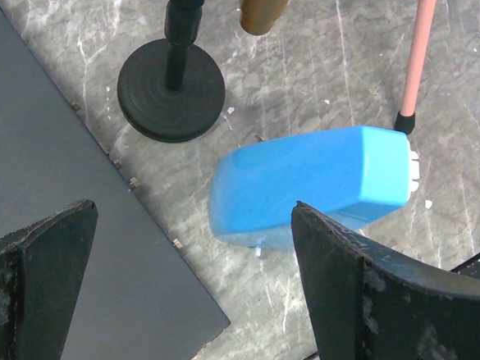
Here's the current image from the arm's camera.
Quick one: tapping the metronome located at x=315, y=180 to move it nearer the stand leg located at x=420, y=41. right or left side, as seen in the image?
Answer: left
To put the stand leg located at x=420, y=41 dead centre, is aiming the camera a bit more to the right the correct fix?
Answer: yes
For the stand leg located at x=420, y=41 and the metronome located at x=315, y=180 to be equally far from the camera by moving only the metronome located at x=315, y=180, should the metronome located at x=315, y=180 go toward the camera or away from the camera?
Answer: away from the camera
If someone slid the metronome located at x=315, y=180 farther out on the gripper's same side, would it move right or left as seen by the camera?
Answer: right
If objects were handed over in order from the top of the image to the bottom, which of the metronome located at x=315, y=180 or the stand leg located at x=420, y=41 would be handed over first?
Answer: the stand leg
